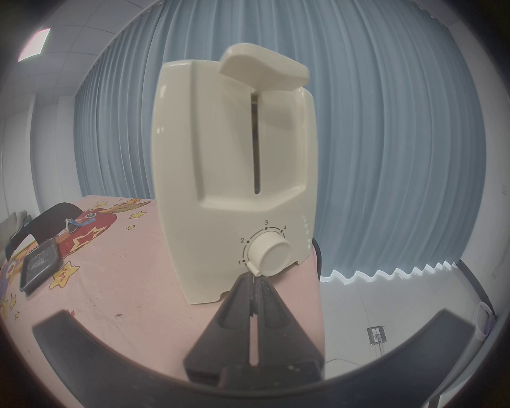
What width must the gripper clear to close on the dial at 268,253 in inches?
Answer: 1.3 inches
